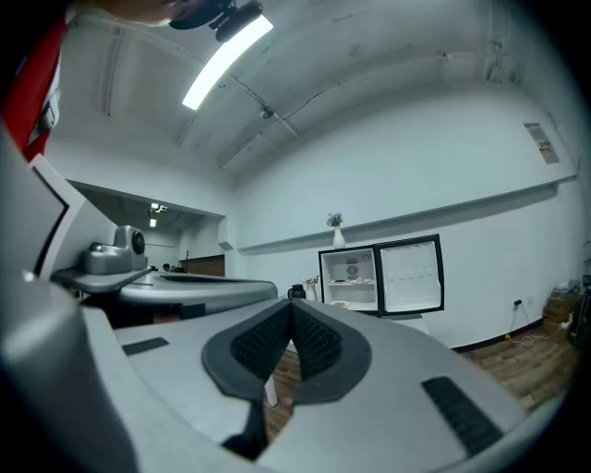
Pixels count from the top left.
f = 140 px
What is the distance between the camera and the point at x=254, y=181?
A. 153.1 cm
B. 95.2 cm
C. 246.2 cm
C
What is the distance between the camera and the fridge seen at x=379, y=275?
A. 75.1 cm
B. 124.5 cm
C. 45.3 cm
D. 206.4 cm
A
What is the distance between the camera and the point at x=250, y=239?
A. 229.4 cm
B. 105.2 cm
A
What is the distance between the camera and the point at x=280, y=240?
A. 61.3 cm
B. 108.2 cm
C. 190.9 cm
C
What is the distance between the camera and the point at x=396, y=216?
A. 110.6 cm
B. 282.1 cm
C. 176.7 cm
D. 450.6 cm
A
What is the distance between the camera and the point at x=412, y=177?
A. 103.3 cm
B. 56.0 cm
A
